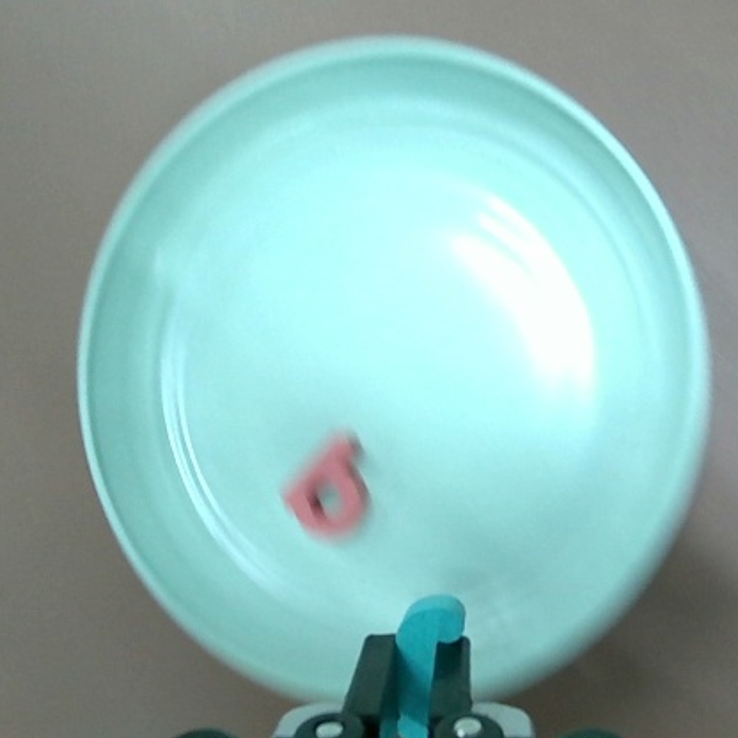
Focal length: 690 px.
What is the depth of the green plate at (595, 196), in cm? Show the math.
Physical size ≈ 19.4 cm
Edges: (78, 369), (708, 369)
Size in pixels = 708 − 78 = 630 px
Distance = focal length × physical size ÷ size in pixels = 690 × 19.4 ÷ 630 = 21.2 cm
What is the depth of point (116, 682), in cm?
25.3
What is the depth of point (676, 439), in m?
0.185
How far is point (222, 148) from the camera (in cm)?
21.6
